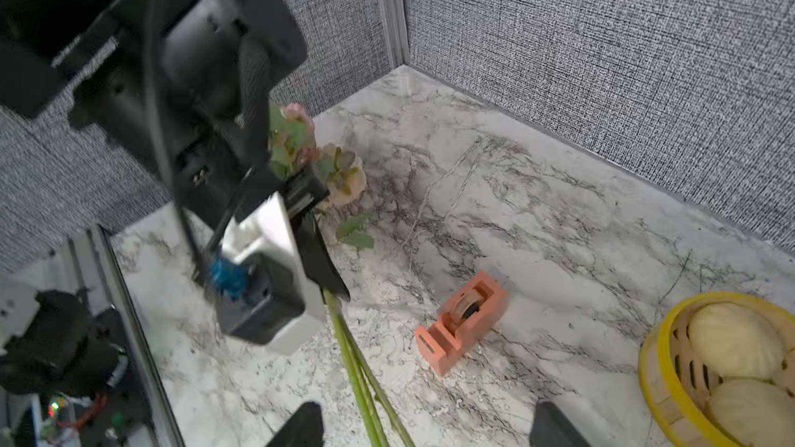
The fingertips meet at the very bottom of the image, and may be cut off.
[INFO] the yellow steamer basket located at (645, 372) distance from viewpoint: 0.391 metres.
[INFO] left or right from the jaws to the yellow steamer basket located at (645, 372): Right.
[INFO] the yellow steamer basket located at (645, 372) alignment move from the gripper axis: 0.240 metres to the right and 0.223 metres down.
